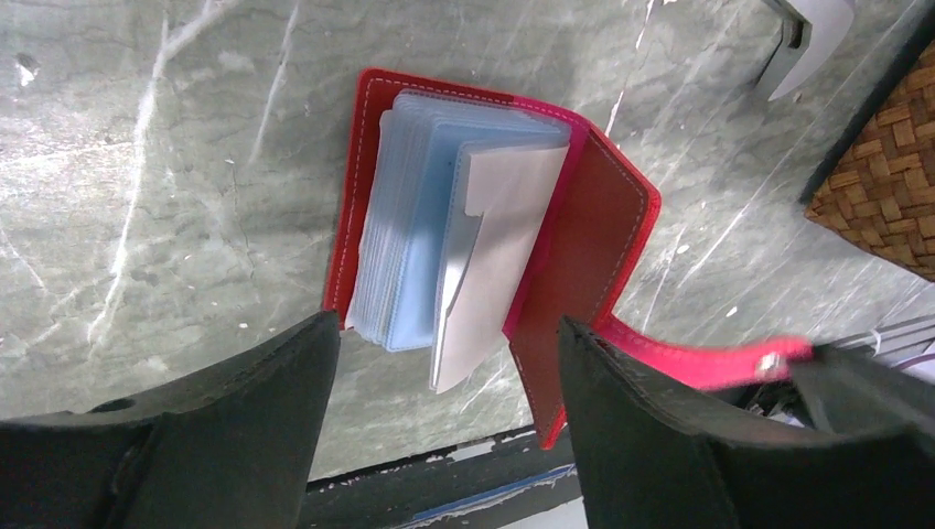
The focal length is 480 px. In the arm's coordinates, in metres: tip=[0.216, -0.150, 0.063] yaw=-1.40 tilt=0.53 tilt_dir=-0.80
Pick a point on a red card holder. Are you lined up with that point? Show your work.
Red card holder: at (602, 214)
Where the gripper would land: (419, 281)
Offset right in the picture ~ 0.054 m
Offset up in the picture ~ 0.028 m
Picture right, in the arm's axes = (cos(yaw), sin(yaw)) = (cos(-1.40), sin(-1.40)) = (0.170, -0.985)
Picture up, in the arm's axes = (-sin(yaw), cos(yaw)) = (0.985, 0.170)
Move = offset right * picture right + offset up * picture up = 0.054 * (0.170, -0.985) + 0.028 * (0.985, 0.170) = (0.037, -0.048) m
Goal = tip + move = (0.216, -0.150) + (0.037, -0.048) = (0.253, -0.198) m
Distance to move = sqrt(0.037**2 + (-0.048)**2) = 0.061 m
Lined up (within 0.02 m)? 0.061 >= 0.02, so no
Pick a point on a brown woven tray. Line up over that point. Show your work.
Brown woven tray: at (874, 197)
Where the gripper would land: (419, 281)
Offset right in the picture ~ 0.259 m
Offset up in the picture ~ -0.013 m, ignoring height (the point only appears above the landing spot because of the viewpoint)
Picture right, in the arm's axes = (cos(yaw), sin(yaw)) = (cos(-1.40), sin(-1.40)) = (0.170, -0.985)
Picture up, in the arm's axes = (-sin(yaw), cos(yaw)) = (0.985, 0.170)
Move = offset right * picture right + offset up * picture up = 0.259 * (0.170, -0.985) + (-0.013) * (0.985, 0.170) = (0.031, -0.257) m
Goal = tip + move = (0.216, -0.150) + (0.031, -0.257) = (0.247, -0.407) m
Distance to move = sqrt(0.031**2 + (-0.257)**2) = 0.259 m
Already lined up (within 0.02 m)? 0.259 >= 0.02, so no
